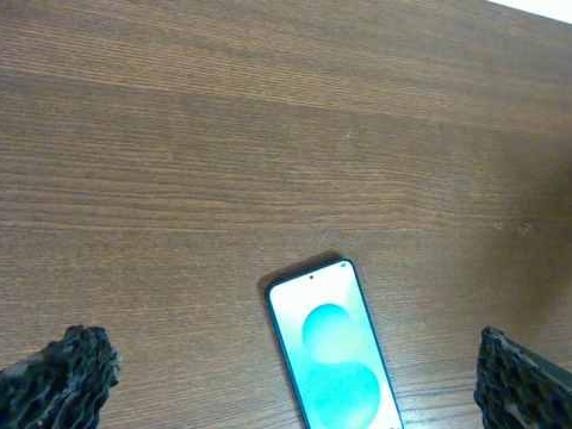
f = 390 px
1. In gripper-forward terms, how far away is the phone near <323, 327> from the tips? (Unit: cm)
15.8
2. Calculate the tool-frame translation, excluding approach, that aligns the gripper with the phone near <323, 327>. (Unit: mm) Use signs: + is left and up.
[-17, -135]
